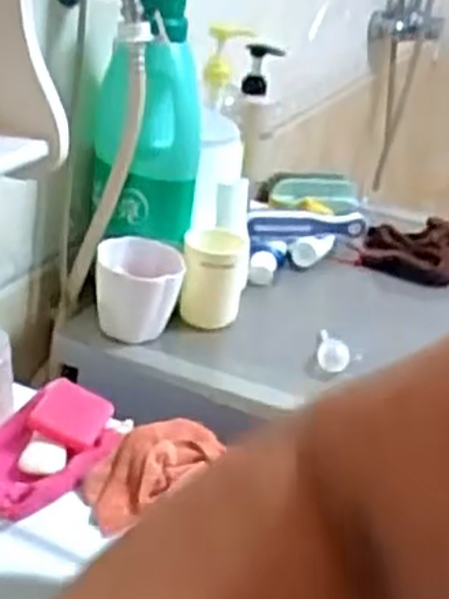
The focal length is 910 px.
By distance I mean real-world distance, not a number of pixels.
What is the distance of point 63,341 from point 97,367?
49 millimetres

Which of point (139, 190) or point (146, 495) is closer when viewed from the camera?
point (146, 495)

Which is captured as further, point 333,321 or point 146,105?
point 333,321

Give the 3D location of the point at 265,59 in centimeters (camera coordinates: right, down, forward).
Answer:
(5.3, -31.2, 119.5)

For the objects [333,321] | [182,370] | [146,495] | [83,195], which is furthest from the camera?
[333,321]

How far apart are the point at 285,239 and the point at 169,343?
10.73 inches

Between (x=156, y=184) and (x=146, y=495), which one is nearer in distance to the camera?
(x=146, y=495)

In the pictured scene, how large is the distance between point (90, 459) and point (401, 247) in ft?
1.832

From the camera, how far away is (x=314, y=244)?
1143 mm

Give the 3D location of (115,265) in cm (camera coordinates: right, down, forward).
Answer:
(-10.9, -3.4, 89.8)

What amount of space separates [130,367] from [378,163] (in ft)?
4.019

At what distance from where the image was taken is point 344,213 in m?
1.227

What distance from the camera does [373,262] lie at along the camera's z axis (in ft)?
3.722

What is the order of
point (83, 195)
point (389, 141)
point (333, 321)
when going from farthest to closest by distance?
point (389, 141), point (333, 321), point (83, 195)

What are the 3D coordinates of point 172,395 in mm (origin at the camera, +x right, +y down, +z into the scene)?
(-50, 92, 869)

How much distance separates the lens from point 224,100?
1.125 meters

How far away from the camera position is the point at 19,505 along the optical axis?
2.298ft

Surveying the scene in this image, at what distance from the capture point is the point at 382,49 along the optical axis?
1.745 m

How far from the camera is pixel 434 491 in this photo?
0.275 metres

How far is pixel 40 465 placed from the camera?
28.93 inches

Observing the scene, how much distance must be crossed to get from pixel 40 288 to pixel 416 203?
4.632 feet

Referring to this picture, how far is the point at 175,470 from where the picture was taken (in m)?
0.741

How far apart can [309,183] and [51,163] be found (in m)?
0.550
